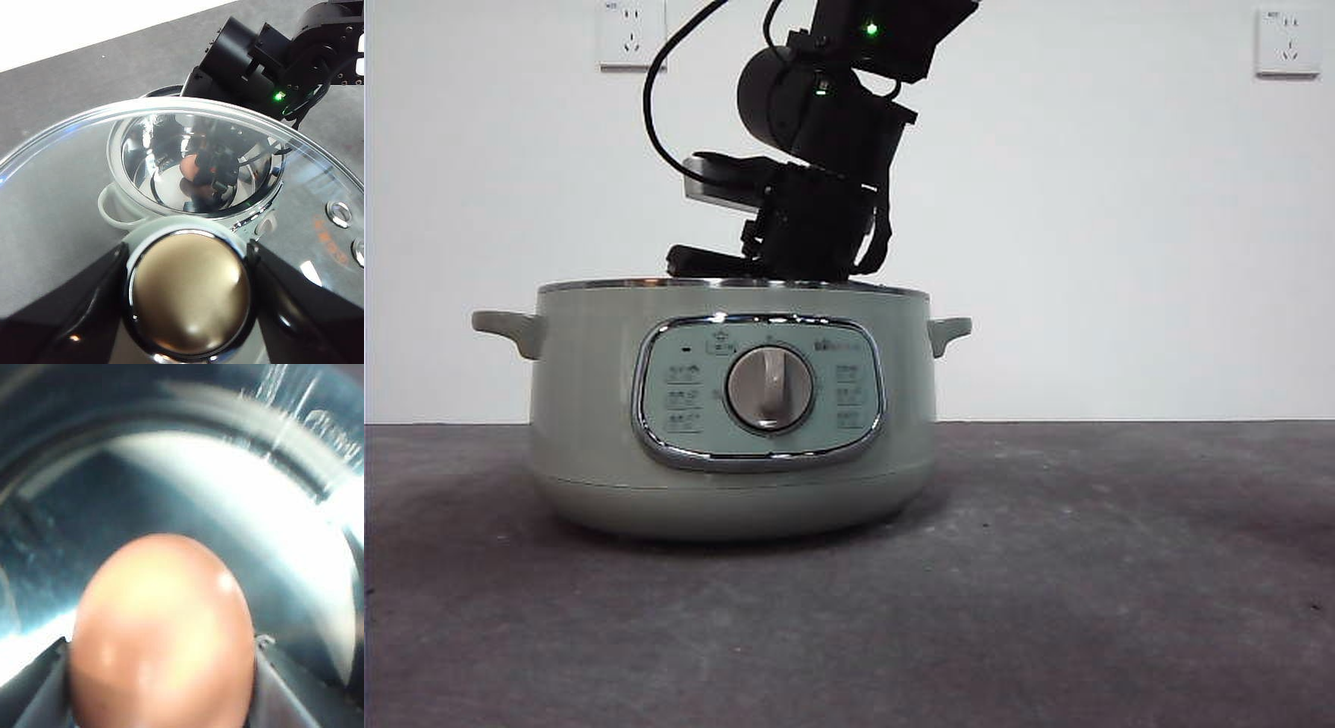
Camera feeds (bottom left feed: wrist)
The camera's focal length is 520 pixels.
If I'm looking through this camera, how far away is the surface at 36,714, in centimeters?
The camera is 9.5 cm from the surface at 36,714.
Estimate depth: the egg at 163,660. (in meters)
Its depth is about 0.101 m.
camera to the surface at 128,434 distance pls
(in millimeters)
The camera is 159 mm from the surface at 128,434.
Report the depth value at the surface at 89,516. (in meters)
Around 0.161 m.
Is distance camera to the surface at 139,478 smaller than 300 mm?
yes
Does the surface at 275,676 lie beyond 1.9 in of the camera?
yes
